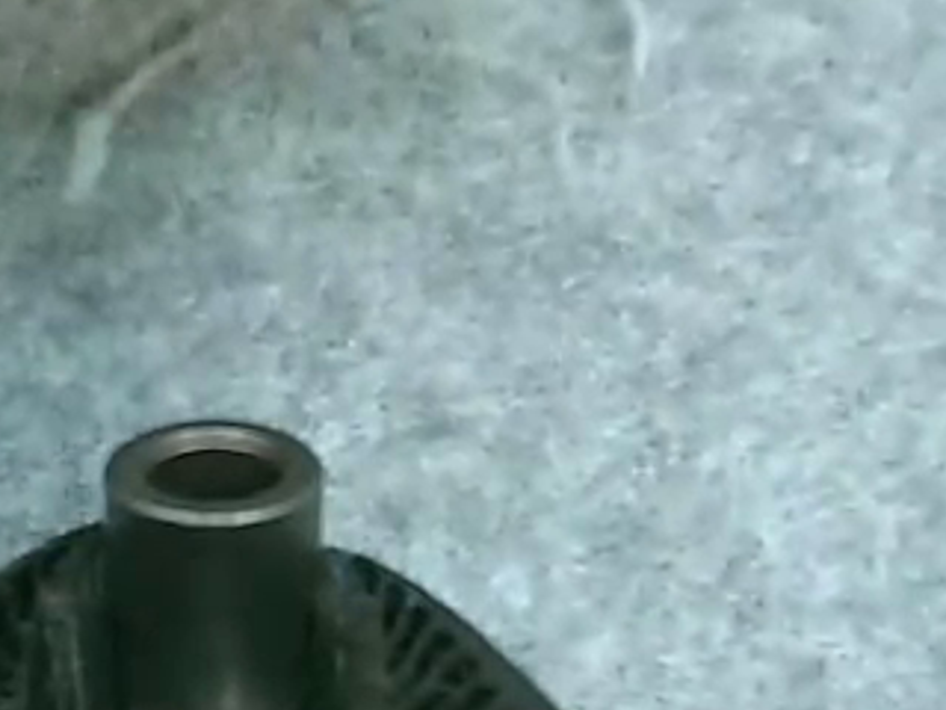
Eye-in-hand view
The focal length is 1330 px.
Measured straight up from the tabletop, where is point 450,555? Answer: 0.0 centimetres.
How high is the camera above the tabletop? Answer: 15.4 centimetres.
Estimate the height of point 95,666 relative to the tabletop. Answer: 3.8 centimetres.
